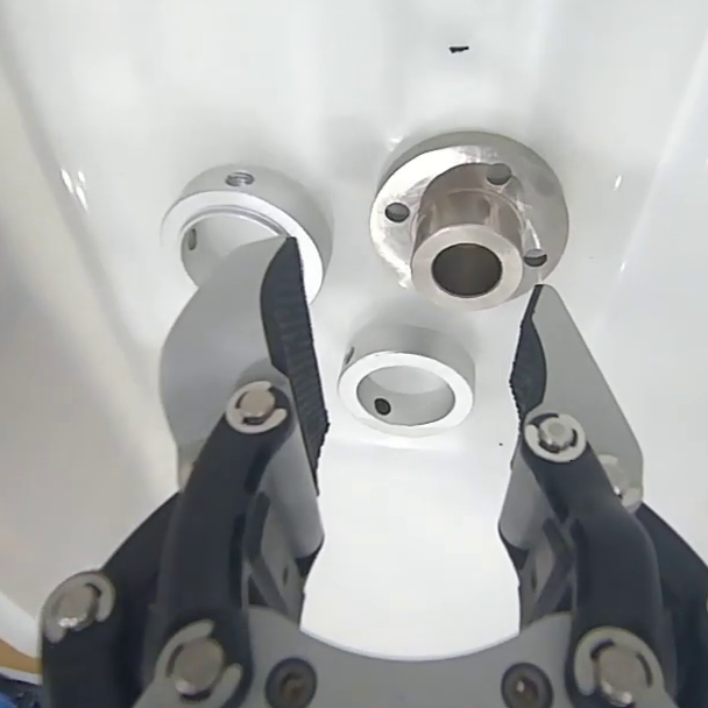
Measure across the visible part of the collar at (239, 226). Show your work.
Physical span ~ 4.8 cm
Endpoints: (164, 217), (331, 239)
Apparent span = sqrt((331 - 164)**2 + (239 - 217)**2) = 168 px
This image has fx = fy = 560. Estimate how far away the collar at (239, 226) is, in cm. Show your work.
Depth = focal length * physical span / apparent span = 560 * 4.8 / 168 = 16.0 cm
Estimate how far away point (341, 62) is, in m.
0.138
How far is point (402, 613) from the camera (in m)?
0.394
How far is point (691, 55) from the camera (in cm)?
12.9
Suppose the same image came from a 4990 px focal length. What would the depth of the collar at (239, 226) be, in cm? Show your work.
Depth = focal length * physical span / apparent span = 4990 * 4.8 / 168 = 142.6 cm
